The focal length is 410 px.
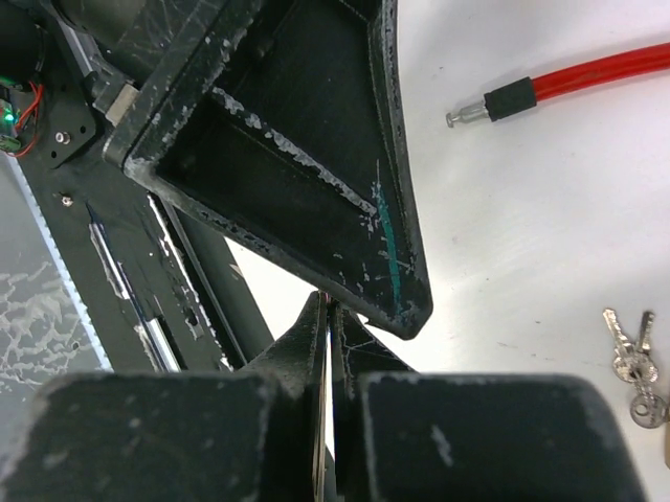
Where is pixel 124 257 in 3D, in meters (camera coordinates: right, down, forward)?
(-0.178, 0.005, 0.343)

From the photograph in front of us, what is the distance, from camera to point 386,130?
0.334 feet

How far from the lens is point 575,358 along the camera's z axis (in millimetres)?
242

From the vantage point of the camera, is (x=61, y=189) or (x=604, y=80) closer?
(x=604, y=80)

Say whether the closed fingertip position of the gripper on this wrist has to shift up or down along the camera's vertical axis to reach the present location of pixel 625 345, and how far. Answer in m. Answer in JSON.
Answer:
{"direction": "down", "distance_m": 0.037}

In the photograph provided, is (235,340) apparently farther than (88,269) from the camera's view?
No

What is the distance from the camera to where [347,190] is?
0.103m

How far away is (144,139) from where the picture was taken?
81mm

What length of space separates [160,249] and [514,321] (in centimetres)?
26.9

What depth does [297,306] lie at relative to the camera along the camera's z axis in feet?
0.981

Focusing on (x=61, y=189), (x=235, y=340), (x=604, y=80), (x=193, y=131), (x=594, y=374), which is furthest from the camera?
(x=61, y=189)

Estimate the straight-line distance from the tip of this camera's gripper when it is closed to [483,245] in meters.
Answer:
0.140

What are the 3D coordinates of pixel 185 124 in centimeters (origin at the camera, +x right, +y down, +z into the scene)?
(-3.0, -2.6, 8.3)

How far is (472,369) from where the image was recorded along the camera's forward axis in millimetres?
262

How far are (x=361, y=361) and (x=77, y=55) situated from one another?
0.385 m

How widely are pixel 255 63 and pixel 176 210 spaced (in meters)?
0.265

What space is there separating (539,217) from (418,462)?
242mm

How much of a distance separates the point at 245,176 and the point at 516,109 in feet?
0.618

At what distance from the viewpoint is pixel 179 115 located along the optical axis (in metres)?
0.082

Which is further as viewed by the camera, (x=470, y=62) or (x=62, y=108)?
(x=62, y=108)

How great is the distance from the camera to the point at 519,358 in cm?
25.2

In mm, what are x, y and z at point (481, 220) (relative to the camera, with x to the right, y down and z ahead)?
(90, -20, 251)

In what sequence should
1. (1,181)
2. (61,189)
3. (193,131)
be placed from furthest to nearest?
(1,181) → (61,189) → (193,131)

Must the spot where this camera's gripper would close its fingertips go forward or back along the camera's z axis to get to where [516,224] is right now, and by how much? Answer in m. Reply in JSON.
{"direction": "forward", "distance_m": 0.095}

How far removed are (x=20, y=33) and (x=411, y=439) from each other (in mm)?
422

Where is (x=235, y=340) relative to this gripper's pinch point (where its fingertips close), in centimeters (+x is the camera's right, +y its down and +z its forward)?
(-7.8, 5.3, 17.6)

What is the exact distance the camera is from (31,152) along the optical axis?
1.179 ft
